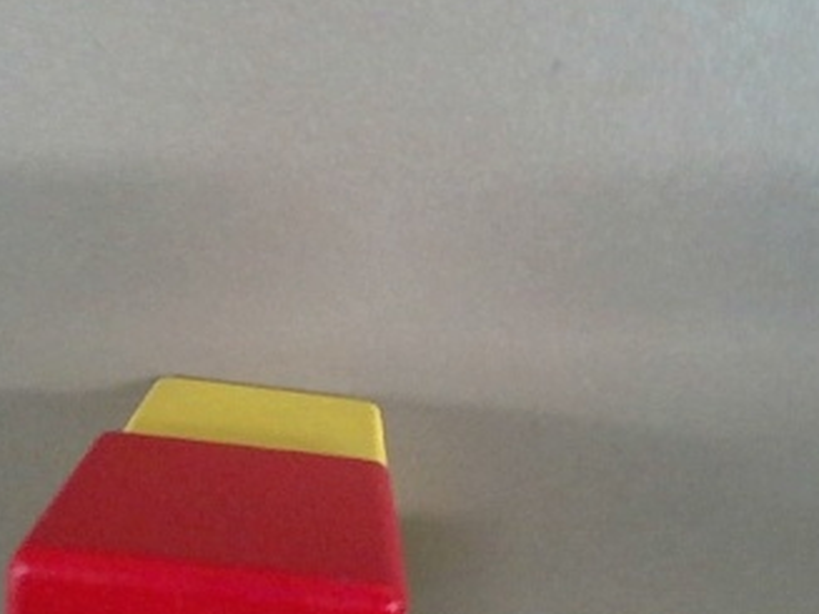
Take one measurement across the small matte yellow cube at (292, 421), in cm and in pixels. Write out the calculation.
Physical size ~ 5.0 cm
Edges: (141, 402), (385, 433)
Apparent size = sqrt((385 - 141)**2 + (433 - 402)**2) = 246 px
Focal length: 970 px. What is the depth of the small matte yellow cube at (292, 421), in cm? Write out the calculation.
Depth = focal length * physical size / apparent size = 970 * 5.0 / 246 = 19.7 cm
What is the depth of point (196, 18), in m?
0.204
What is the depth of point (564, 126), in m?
0.207
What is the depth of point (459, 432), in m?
0.223
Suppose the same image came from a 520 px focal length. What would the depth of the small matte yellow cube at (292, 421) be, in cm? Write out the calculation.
Depth = focal length * physical size / apparent size = 520 * 5.0 / 246 = 10.6 cm
